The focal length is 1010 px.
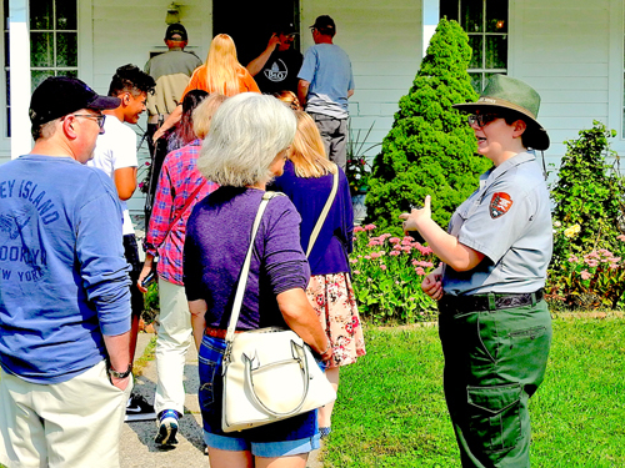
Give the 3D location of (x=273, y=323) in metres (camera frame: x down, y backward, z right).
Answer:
(0.27, -3.07, -0.12)

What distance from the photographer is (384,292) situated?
8127 mm

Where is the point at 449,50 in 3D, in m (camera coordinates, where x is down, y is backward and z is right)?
(-1.67, -9.13, 1.24)

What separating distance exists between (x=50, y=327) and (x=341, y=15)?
8.78 m

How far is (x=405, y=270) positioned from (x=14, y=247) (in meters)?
5.31

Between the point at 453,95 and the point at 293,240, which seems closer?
the point at 293,240

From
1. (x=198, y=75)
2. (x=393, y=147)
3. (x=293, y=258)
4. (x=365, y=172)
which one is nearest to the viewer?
(x=293, y=258)

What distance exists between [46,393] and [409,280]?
517 cm

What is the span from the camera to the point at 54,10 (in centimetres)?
1170

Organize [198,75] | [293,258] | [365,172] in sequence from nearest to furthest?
[293,258] → [198,75] → [365,172]

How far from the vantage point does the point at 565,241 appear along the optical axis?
338 inches

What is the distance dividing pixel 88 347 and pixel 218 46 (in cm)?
240

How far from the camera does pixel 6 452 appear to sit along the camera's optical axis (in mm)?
3401

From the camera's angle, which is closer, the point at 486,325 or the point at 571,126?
the point at 486,325

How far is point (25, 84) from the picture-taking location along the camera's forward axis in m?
9.95

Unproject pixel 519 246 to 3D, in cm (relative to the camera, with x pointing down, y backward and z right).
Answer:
(4, -353, 73)

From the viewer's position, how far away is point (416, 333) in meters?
7.69

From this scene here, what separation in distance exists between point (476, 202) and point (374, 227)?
525 cm

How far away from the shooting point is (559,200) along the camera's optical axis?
29.7ft

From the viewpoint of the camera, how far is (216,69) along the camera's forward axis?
209 inches

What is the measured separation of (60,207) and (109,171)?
6.70 feet

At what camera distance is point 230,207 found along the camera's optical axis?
3.08 m

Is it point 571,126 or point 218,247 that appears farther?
point 571,126
